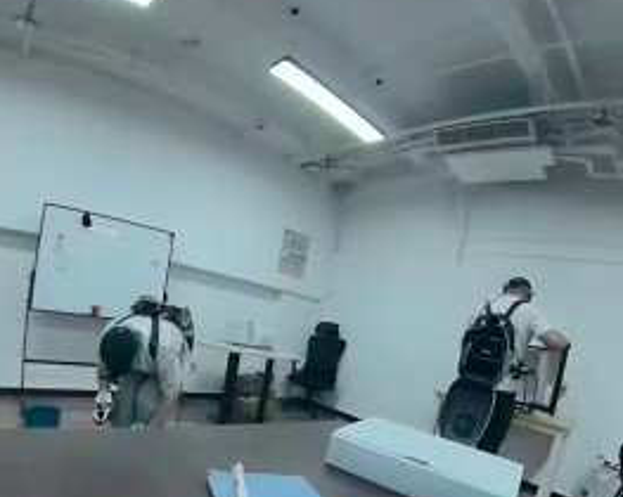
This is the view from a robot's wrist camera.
Between the spot at <477, 124> and the spot at <15, 287>, the one that comes first in depth is the spot at <15, 287>.
Seen from the camera, the spot at <503, 273> lies at a depth of 3.47 metres.
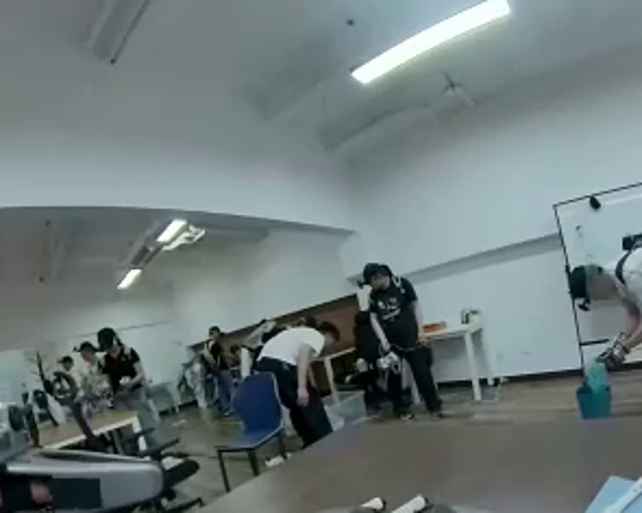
Between the spot at <247, 105> and the spot at <355, 42>, the one that comes first in depth is the spot at <355, 42>.
Seen from the camera, the spot at <131, 424> lies at a depth of 2.25 metres.
